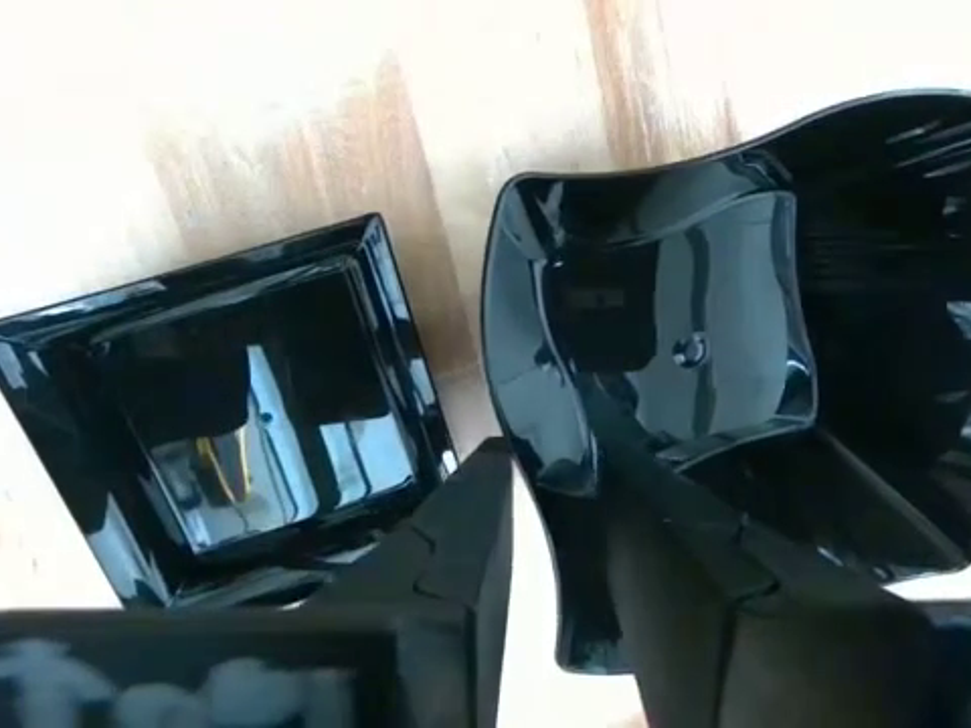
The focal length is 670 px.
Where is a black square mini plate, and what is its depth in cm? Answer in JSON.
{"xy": [215, 387], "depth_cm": 11.7}
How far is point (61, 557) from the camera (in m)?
0.124
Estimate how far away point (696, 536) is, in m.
0.074
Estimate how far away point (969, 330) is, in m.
0.111
